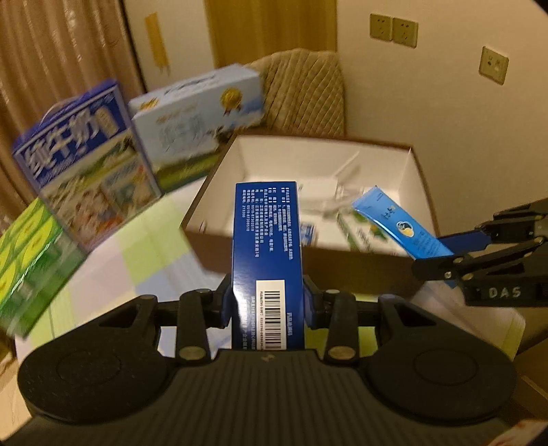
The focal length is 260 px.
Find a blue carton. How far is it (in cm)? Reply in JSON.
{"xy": [267, 270], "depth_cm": 13.4}
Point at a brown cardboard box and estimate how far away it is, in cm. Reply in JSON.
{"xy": [256, 155], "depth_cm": 49.9}
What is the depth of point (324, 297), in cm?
10.8
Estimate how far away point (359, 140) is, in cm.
42.1
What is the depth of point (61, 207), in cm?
35.5
